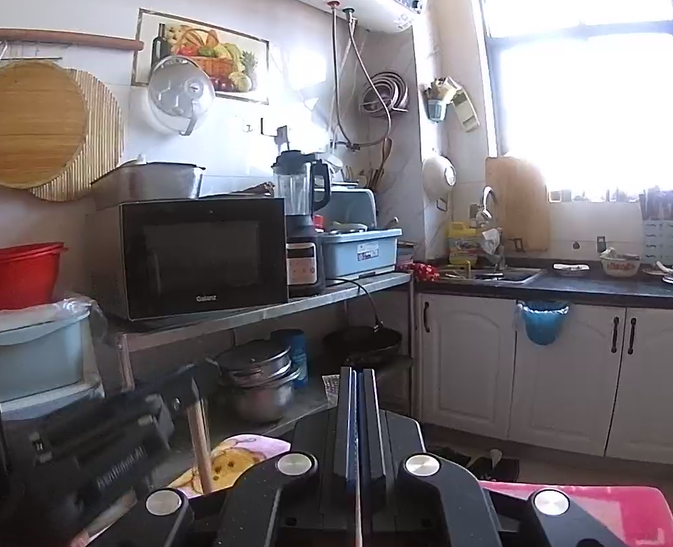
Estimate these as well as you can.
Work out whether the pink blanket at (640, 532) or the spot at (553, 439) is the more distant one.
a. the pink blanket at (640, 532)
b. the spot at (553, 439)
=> b
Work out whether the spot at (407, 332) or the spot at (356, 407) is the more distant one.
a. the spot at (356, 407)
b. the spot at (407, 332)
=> b
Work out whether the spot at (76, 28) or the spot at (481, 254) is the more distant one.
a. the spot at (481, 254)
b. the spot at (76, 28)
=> a
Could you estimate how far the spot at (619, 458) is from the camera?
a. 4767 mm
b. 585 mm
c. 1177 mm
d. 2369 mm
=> c
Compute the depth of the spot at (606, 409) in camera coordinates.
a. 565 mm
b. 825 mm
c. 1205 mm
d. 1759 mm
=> c
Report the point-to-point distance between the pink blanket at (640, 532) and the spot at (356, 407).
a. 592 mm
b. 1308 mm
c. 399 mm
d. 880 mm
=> a
